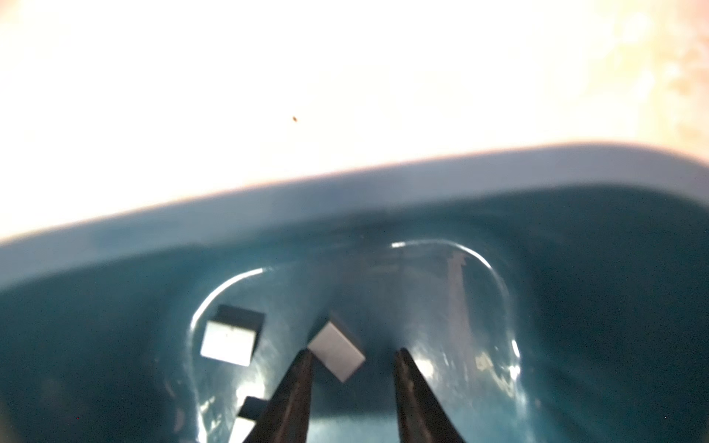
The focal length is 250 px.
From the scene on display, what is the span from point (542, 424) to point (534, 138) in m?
0.11

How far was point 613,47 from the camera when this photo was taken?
0.330ft

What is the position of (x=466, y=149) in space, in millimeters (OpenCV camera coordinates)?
(45, -27, 99)

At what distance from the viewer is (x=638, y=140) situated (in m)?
0.10

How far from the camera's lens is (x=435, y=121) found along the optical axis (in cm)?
9.8

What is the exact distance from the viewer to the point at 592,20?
0.327 ft

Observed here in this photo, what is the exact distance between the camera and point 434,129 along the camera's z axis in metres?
0.10

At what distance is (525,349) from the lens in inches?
3.75

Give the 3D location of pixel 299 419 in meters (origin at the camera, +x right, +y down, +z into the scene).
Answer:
(-0.016, 0.056, 0.075)

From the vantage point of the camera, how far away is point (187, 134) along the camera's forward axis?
9.4cm

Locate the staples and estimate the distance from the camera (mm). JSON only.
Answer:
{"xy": [226, 342], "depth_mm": 89}

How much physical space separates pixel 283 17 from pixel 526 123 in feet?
0.34

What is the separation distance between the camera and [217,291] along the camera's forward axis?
0.09 metres

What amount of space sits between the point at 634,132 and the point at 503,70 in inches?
2.37

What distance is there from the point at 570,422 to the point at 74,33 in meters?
0.22
